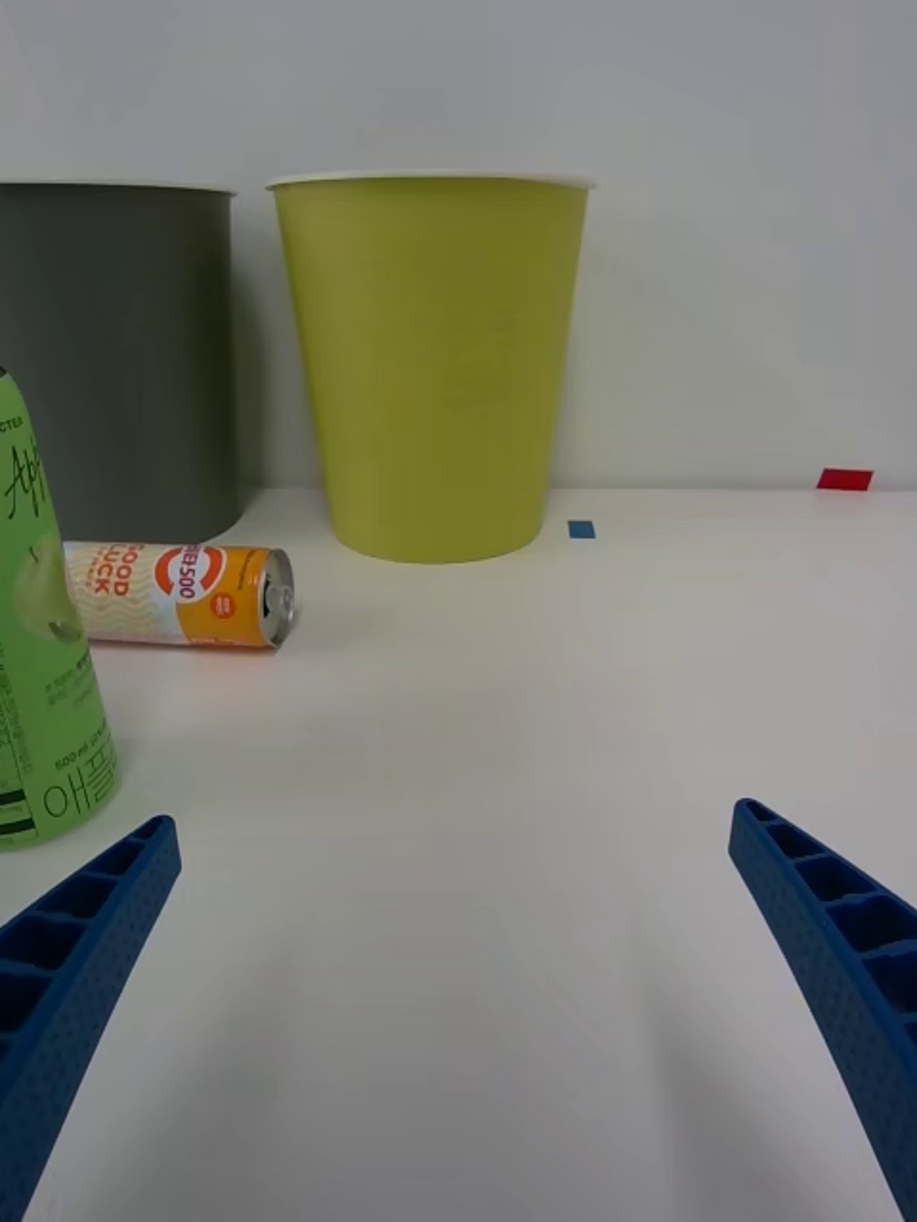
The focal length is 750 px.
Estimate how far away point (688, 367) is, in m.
0.61
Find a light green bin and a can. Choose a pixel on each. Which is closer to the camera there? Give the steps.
Light green bin: at (434, 350), depth ≈ 43.8 cm
Can: at (113, 592), depth ≈ 38.1 cm
Depths: 38.1 < 43.8
Closer to the camera: can
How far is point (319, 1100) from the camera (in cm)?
19.3
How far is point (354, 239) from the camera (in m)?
0.41
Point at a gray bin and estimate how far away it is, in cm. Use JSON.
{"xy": [119, 333], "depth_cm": 45.4}
